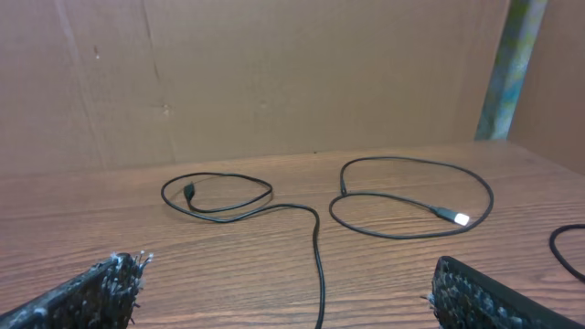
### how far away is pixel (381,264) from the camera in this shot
13.5 in

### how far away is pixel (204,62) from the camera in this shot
21.7 in

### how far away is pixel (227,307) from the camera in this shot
11.8 in

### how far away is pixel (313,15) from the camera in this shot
21.0 in

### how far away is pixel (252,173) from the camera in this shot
22.3 in

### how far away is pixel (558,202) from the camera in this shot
17.1 in

